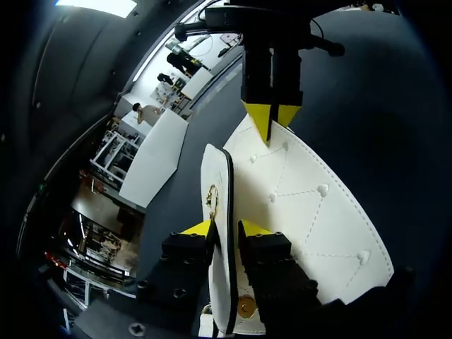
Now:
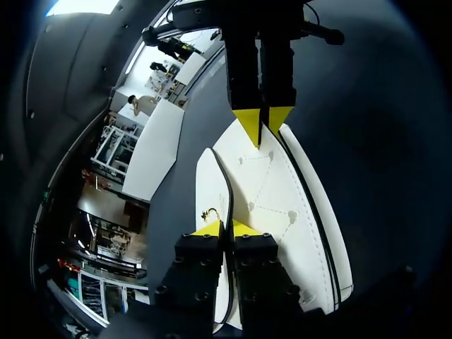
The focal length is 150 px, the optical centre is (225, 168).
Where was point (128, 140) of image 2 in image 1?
[128, 147]
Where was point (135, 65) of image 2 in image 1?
[143, 74]
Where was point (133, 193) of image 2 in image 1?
[129, 197]
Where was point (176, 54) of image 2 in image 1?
[184, 68]
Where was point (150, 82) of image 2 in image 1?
[155, 93]
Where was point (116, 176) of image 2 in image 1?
[113, 181]
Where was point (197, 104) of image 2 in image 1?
[202, 116]
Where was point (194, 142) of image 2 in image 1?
[197, 152]
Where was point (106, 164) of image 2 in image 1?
[105, 168]
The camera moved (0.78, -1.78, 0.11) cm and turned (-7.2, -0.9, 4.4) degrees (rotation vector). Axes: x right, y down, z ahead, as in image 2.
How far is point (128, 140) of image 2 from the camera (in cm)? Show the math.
In image 1: (128, 147)
Lens distortion: too large to triangulate
Depth: about 354.8 cm
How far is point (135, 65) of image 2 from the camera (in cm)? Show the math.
In image 1: (143, 74)
Lens distortion: too large to triangulate
Depth: about 372.7 cm
